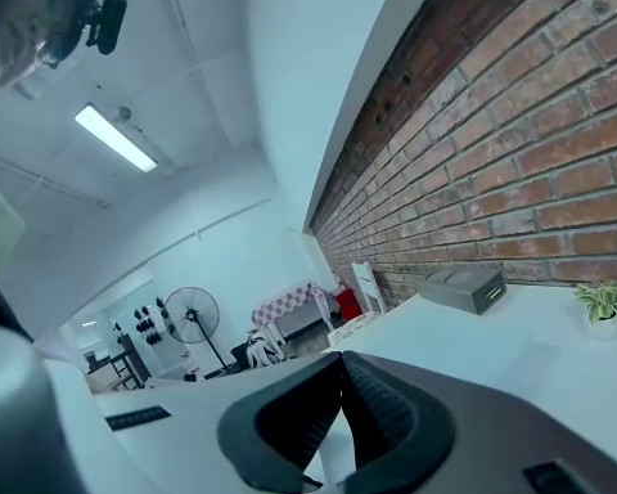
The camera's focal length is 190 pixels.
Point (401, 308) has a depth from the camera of 58 centimeters.
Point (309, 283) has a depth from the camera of 244 centimeters.
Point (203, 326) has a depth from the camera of 270 centimeters.
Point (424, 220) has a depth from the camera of 59 centimeters.
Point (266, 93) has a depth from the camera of 134 centimeters.
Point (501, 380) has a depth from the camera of 16 centimeters.
